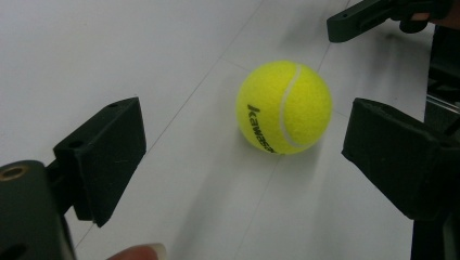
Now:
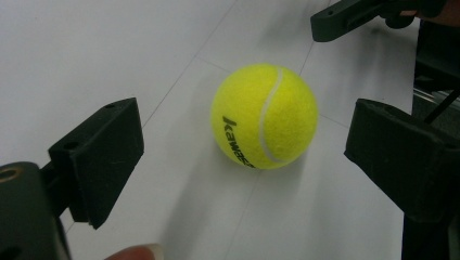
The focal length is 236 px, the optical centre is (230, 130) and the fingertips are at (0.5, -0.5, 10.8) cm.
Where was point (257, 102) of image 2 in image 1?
[278, 91]
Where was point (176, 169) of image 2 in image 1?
[202, 155]
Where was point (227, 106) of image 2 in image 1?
[251, 96]
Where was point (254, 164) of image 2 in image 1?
[274, 147]
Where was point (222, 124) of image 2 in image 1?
[247, 111]
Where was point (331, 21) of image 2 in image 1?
[345, 22]
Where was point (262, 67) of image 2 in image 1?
[282, 63]
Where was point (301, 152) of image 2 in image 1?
[316, 138]
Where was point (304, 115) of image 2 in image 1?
[319, 104]
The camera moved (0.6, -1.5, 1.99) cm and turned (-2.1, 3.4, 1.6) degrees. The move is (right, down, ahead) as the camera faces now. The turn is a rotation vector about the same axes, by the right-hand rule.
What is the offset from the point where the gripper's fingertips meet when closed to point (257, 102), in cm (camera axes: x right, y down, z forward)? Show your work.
Same point in image 1: (278, 91)
Lens distortion: small
Corrected for the turn = (278, 91) rotated by (2.1, -3.4, -1.6) degrees = (263, 81)
Shift in y = 81 - 102 = -21 px
Pixels from centre = 81 - 130 = -49 px
Depth = (focal length * move down - pixels from centre * move ahead) / shift = (236 * (-1.5) - (-49) * 1.99) / (-21) = (-354 - (-97.51)) / (-21) = -256.49 / (-21) = 12.2 cm
Right of the camera = (x - centre x) * depth / focal length = (257 - 230) * 12.2 / 236 = 1.4 cm
Down from the camera = (y - centre y) * depth / focal length = (102 - 130) * 12.2 / 236 = -1.4 cm
From the fingertips = (right, down, depth) - fingertips = (1.4, -1.4, 12.2) - (0.5, -0.5, 10.8) = (0.9, -0.9, 1.4) cm
Would the fingertips close on that exact spot? no
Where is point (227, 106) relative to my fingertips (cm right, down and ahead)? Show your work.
Same point in image 1: (251, 96)
Lens distortion: small
Corrected for the turn = (251, 96) rotated by (2.1, -3.4, -1.6) degrees = (236, 87)
Shift in y = 87 - 106 = -19 px
Pixels from centre = 87 - 130 = -43 px
Depth = (focal length * move down - pixels from centre * move ahead) / shift = (236 * (-1.5) - (-43) * 1.99) / (-19) = (-354 - (-85.57)) / (-19) = -268.43 / (-19) = 14.1 cm
Right of the camera = (x - centre x) * depth / focal length = (227 - 230) * 14.1 / 236 = -0.2 cm
Down from the camera = (y - centre y) * depth / focal length = (106 - 130) * 14.1 / 236 = -1.4 cm
From the fingertips = (right, down, depth) - fingertips = (-0.2, -1.4, 14.1) - (0.5, -0.5, 10.8) = (-0.7, -0.9, 3.3) cm
Would the fingertips close on that exact spot? no
